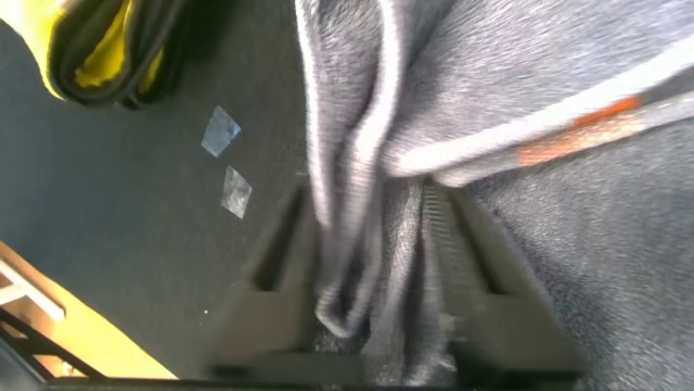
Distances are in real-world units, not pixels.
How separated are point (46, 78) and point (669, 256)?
11.96 inches

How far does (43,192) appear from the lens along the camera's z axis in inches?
11.98

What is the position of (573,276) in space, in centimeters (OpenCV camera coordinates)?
(11.3, 3.8, 17.2)

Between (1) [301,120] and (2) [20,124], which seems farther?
(2) [20,124]

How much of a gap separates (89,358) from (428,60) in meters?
0.414

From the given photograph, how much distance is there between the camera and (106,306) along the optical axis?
0.308 m

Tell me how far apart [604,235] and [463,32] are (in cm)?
11.8

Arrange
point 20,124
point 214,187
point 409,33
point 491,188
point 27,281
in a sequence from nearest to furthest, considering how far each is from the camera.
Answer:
point 409,33
point 491,188
point 214,187
point 20,124
point 27,281

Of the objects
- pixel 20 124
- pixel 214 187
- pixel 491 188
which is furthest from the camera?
pixel 20 124

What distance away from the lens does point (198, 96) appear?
20.9cm

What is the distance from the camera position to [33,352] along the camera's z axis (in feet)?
1.185

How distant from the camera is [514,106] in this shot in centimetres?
15.7

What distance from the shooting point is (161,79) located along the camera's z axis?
21.1 centimetres

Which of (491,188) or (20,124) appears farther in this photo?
(20,124)

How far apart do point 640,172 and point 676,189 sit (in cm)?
1.5

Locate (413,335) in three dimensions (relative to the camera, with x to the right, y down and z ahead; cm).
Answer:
(3.9, 7.6, 19.7)

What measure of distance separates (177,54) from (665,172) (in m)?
0.255

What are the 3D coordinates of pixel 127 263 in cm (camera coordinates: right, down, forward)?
(-17.3, 5.1, 27.9)

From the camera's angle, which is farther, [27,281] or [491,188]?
[27,281]

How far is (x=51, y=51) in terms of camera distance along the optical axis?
0.533ft

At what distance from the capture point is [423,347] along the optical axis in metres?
0.197

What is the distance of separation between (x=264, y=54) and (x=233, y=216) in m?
0.097

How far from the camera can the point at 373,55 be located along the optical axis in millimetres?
158
